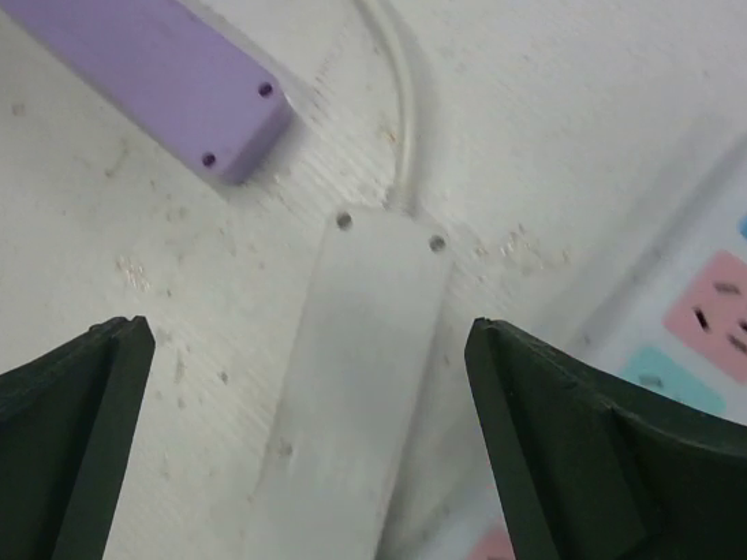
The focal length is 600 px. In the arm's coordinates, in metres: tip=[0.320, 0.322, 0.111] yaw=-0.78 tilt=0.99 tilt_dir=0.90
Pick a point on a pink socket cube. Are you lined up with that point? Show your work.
Pink socket cube: pixel (734, 317)
Spot straight below the gripper: (347, 327)
Error right in the picture ≈ 0.136 m
Error up in the picture ≈ 0.003 m
Picture right, in the arm's axes = (cos(yaw), sin(yaw)) = (cos(-0.78), sin(-0.78)) = (0.711, -0.703)
Picture up, in the arm's axes = (-sin(yaw), cos(yaw)) = (0.703, 0.711)
Move = error right × picture right + error up × picture up = 0.136 × (0.711, -0.703) + 0.003 × (0.703, 0.711) = (0.099, -0.093) m
New position = tip + move = (0.320, 0.322) + (0.099, -0.093) = (0.419, 0.229) m
Length of the move = √(0.099² + (-0.093)²) = 0.136 m
Lined up (within 0.02 m)? 0.136 ≥ 0.02, so no
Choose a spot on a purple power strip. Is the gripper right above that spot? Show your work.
Purple power strip: pixel (179, 78)
Spot straight below the gripper: (347, 327)
Error right in the picture ≈ -0.066 m
Error up in the picture ≈ 0.101 m
Picture right, in the arm's axes = (cos(yaw), sin(yaw)) = (cos(-0.78), sin(-0.78)) = (0.711, -0.703)
Picture up, in the arm's axes = (-sin(yaw), cos(yaw)) = (0.703, 0.711)
Move = error right × picture right + error up × picture up = -0.066 × (0.711, -0.703) + 0.101 × (0.703, 0.711) = (0.024, 0.118) m
New position = tip + move = (0.320, 0.322) + (0.024, 0.118) = (0.344, 0.440) m
Length of the move = √(0.024² + 0.118²) = 0.120 m
Lined up (within 0.02 m)? 0.120 ≥ 0.02, so no
